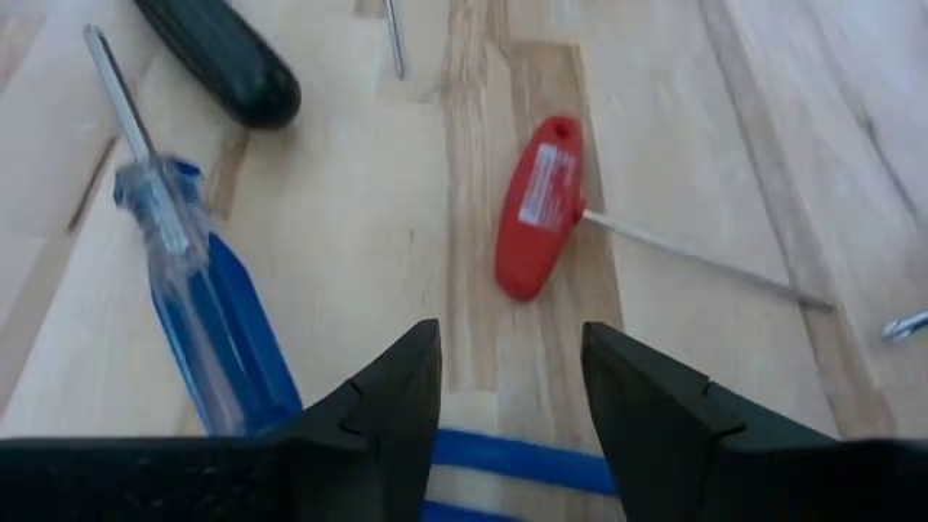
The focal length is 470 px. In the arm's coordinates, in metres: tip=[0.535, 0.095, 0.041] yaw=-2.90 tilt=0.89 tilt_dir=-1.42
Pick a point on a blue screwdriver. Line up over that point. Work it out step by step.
Blue screwdriver: at (176, 261)
Spot straight below the gripper: (491, 387)
Error right in the picture ≈ -0.090 m
Error up in the picture ≈ 0.025 m
Picture right, in the arm's axes = (cos(yaw), sin(yaw)) = (cos(-2.90), sin(-2.90)) = (-0.971, -0.239)
Picture up, in the arm's axes = (-sin(yaw), cos(yaw)) = (0.239, -0.971)
Move = error right * picture right + error up * picture up = -0.090 * (-0.971, -0.239) + 0.025 * (0.239, -0.971) = (0.093, -0.003) m
Target = tip + move = (0.535, 0.095) + (0.093, -0.003) = (0.628, 0.092) m
Distance to move = sqrt(0.093^2 + (-0.003)^2) = 0.093 m
Lined up already (within 0.02 m)? 0.093 >= 0.02, so no
